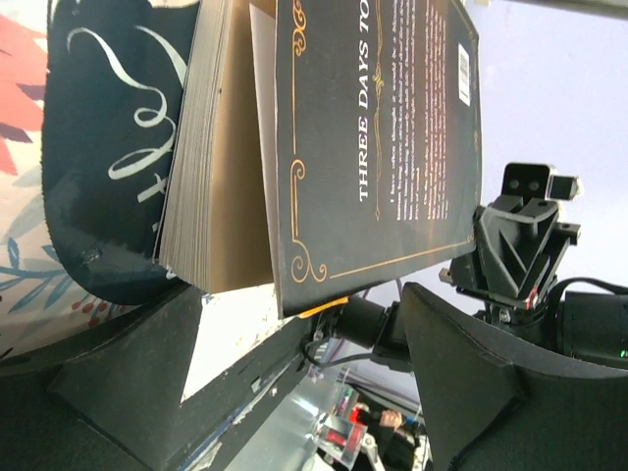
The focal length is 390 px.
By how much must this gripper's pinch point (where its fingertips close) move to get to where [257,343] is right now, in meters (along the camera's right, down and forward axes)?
(-0.041, 0.064, 0.159)

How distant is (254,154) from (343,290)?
0.050 m

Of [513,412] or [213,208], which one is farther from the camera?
[213,208]

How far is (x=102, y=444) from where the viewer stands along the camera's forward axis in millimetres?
80

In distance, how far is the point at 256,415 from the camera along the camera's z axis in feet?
1.209

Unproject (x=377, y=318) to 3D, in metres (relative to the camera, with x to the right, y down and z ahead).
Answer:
(0.079, 0.103, 0.506)

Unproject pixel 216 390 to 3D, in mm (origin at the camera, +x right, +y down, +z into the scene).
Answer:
(-70, 104, 267)

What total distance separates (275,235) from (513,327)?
0.331 m

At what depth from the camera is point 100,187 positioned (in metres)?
0.092

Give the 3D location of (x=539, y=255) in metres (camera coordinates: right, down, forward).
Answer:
(0.176, 0.012, 0.303)

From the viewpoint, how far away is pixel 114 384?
0.084 m

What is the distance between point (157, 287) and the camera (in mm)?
129

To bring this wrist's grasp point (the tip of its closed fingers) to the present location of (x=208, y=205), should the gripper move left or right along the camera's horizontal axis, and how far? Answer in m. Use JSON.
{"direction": "left", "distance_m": 0.022}

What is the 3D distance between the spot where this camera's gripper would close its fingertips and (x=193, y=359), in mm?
108

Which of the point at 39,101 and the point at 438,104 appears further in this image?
the point at 438,104

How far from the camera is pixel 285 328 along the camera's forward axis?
1.190 feet

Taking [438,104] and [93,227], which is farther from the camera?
[438,104]

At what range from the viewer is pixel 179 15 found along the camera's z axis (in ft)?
0.306

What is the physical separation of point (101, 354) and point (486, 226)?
241mm

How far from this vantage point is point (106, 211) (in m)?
0.096

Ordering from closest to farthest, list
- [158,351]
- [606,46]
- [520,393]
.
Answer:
[520,393] → [158,351] → [606,46]

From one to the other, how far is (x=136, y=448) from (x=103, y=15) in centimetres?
9.9

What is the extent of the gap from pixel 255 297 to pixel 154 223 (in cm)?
16.5

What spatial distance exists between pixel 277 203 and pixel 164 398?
0.068 m

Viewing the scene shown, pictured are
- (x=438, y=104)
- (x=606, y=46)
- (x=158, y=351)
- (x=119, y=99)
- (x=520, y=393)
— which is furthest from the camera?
(x=606, y=46)

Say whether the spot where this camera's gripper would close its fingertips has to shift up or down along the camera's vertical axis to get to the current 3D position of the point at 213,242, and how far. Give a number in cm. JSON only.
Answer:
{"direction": "up", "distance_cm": 1.8}

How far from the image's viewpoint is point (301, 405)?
571mm
